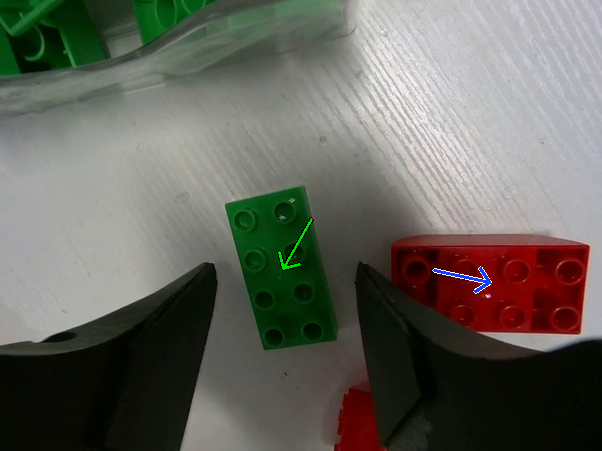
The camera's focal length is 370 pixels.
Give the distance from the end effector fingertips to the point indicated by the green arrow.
1.0 centimetres.
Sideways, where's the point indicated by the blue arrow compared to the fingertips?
7.0 centimetres right.
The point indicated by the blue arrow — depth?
12.4 centimetres.
